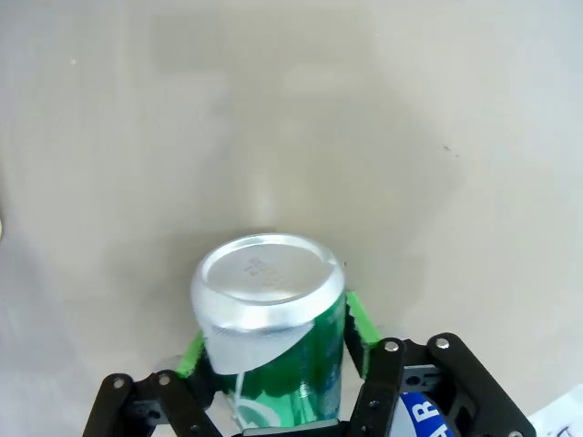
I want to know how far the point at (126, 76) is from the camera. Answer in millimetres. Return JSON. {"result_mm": 101}
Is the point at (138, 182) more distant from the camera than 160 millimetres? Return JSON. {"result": false}
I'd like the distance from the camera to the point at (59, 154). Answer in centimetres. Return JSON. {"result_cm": 10.6}
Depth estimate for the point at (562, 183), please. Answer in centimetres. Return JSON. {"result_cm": 14.9}
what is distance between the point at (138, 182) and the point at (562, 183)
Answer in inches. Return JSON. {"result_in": 8.8}
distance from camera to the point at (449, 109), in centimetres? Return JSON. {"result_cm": 12.3}
